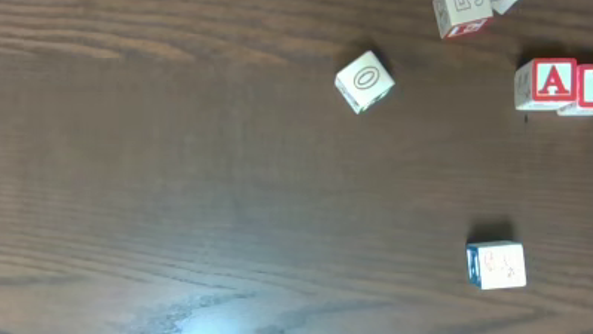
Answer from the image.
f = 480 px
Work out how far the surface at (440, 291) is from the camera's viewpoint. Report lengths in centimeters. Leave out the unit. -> 37.0
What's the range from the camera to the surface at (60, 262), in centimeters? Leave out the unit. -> 38.1
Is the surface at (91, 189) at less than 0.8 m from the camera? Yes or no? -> Yes.
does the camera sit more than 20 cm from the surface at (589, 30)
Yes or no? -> Yes.
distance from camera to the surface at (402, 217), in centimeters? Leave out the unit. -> 37.5
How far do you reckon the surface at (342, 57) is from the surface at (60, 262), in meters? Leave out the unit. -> 0.282
